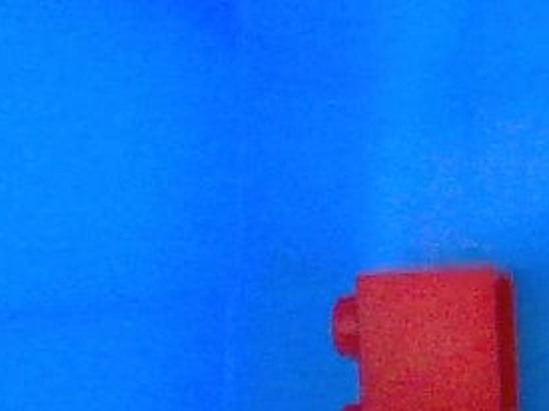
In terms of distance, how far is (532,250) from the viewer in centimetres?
12.7

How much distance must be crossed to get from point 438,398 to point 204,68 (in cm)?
6.8

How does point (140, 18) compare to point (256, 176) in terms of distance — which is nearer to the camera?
point (140, 18)

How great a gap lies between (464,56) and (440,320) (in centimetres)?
5.1

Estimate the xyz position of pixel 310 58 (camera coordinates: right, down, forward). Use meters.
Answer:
(0.007, -0.026, 0.143)

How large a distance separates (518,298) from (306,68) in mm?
55

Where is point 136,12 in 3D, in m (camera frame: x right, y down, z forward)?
(-0.019, -0.027, 0.118)

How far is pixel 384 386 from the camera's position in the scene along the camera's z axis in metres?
0.11

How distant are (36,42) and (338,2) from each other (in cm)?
5.9

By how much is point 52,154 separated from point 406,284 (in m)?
0.05

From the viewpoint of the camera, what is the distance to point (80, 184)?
0.350 ft

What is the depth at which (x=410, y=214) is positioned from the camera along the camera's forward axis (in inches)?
5.32

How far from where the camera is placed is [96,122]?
0.361 feet

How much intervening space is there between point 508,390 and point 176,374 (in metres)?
0.05

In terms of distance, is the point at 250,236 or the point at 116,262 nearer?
the point at 116,262

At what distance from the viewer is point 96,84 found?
110 millimetres

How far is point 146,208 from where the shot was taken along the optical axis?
0.12 metres

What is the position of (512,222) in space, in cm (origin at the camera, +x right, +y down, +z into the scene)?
(4.0, 0.3, 12.8)

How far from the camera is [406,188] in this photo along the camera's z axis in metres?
0.14

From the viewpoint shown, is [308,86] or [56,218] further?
[308,86]

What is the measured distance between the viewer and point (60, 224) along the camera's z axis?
0.10 meters
